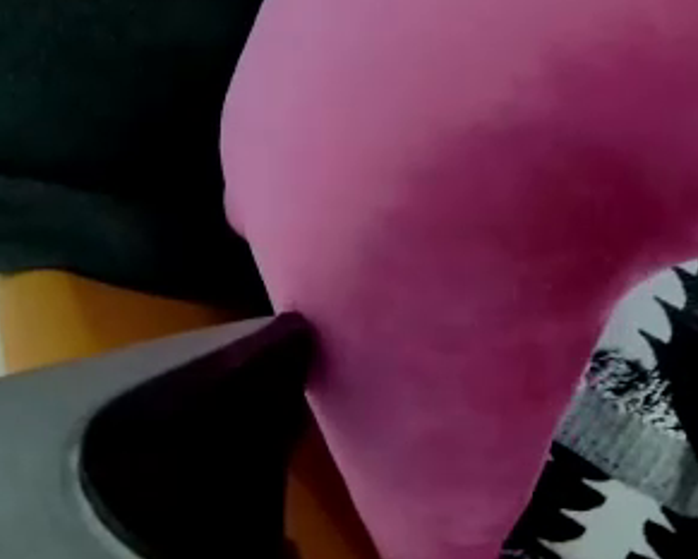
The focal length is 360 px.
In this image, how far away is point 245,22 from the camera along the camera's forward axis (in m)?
0.228

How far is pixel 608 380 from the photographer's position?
0.452 feet

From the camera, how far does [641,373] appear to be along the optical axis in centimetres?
12.8

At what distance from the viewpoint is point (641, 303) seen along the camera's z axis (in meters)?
0.128

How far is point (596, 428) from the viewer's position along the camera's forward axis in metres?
0.139
